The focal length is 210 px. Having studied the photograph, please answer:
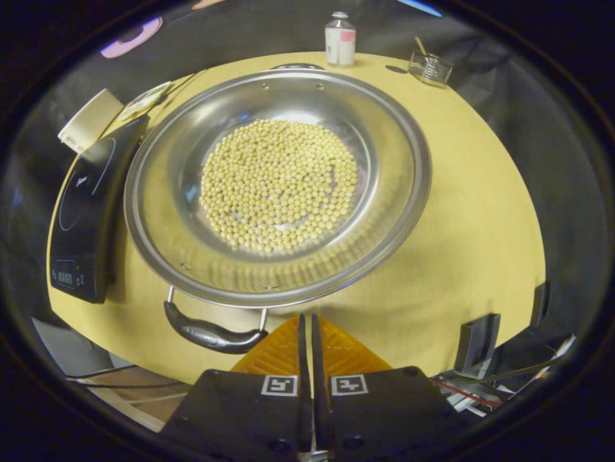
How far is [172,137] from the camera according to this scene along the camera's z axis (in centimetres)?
17.5

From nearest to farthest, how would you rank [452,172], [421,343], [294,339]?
[294,339], [421,343], [452,172]

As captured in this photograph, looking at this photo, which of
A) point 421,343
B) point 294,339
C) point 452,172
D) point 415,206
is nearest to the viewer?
point 294,339

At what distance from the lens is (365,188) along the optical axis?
19.3 cm

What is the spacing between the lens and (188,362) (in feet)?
0.51

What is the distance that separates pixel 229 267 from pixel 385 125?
0.677ft

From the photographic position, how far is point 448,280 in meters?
0.17

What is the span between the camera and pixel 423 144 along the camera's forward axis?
137mm

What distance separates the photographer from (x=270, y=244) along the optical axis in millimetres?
185

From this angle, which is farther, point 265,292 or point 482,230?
point 482,230

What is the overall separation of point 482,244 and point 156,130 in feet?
1.34

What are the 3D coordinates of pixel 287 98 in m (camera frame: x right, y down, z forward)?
(-0.024, -0.186, 0.204)

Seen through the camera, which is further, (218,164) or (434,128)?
(434,128)

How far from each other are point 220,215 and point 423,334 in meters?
0.24

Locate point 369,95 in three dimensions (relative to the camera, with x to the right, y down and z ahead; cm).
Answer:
(6.4, -15.8, 15.9)

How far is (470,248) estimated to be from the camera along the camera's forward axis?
179 millimetres

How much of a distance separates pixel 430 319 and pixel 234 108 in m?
0.35

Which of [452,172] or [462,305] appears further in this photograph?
[452,172]

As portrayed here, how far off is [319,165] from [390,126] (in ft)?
0.29

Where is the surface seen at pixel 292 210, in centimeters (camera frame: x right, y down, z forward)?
(-1.4, -2.2, 19.3)

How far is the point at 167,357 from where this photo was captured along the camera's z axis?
6.20 inches

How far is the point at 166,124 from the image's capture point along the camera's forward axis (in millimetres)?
161

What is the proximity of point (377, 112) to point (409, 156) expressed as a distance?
0.07 meters
